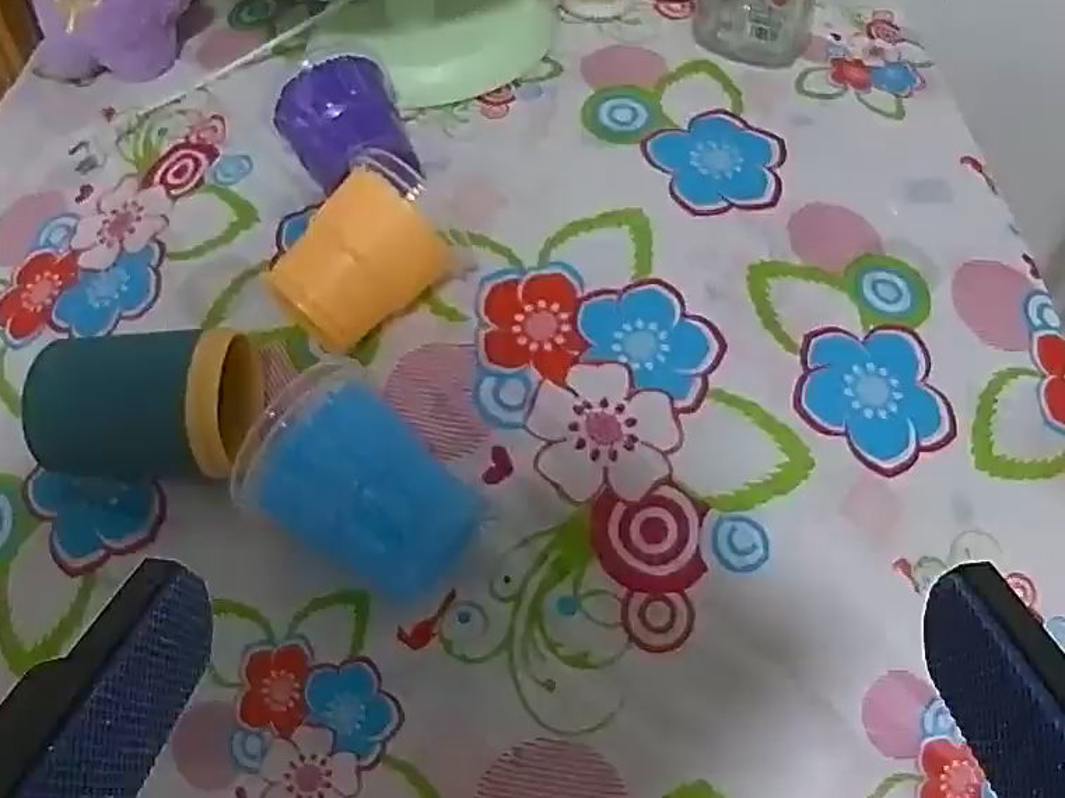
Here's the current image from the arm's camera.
> Which side edge of the image is the orange cup at column 365, row 254 not close to, left or right?
right
> To make 'the purple cup at column 335, row 108 is ___ the camera than the blue cup at column 335, row 468' false, which would you put in the blank, farther from or closer to?
closer to
> If the image were displayed upside down on a monitor, which of the orange cup at column 365, row 254 or the purple cup at column 335, row 108 would a viewer see further up the screen?
the orange cup
> Discarding the one that sits lower in the picture, which of the blue cup at column 335, row 468 or the orange cup at column 365, row 254 is kept?
the orange cup
> Suppose a leash fixed at the camera lets a toy go as far as the blue cup at column 335, row 468 at most. Could the toy get to the purple cup at column 335, row 108?
no
